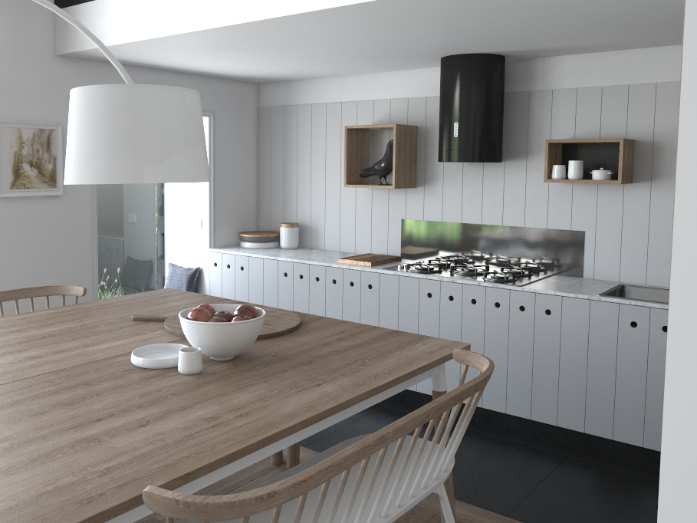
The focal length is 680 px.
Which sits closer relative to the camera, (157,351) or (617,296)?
(157,351)

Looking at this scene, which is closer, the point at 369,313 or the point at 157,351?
the point at 157,351

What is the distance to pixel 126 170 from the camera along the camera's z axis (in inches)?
75.5

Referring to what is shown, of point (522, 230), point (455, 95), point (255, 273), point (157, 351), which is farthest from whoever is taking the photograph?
point (255, 273)

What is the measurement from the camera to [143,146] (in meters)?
1.93

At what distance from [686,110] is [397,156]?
4.18m

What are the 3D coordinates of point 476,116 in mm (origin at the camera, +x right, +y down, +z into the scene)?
(801, -913, 4239)

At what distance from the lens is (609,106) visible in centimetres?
413

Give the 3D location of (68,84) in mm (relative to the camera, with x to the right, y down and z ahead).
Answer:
(-1865, -1174, 4383)

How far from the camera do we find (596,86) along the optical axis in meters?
4.17

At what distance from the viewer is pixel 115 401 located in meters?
2.02

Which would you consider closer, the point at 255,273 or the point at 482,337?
the point at 482,337

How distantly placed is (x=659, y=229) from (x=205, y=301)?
266cm

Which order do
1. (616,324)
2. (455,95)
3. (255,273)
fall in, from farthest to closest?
1. (255,273)
2. (455,95)
3. (616,324)

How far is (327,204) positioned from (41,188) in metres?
2.18

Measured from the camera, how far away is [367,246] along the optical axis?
530cm

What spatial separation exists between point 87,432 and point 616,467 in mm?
2940

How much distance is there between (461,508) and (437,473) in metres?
0.88

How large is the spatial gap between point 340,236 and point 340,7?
8.76 ft

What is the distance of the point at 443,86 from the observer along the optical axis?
4344 millimetres

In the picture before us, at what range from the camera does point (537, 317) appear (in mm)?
3958

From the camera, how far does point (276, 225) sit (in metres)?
5.85

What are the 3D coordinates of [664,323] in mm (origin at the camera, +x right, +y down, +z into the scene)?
(1621, 317, 3566)
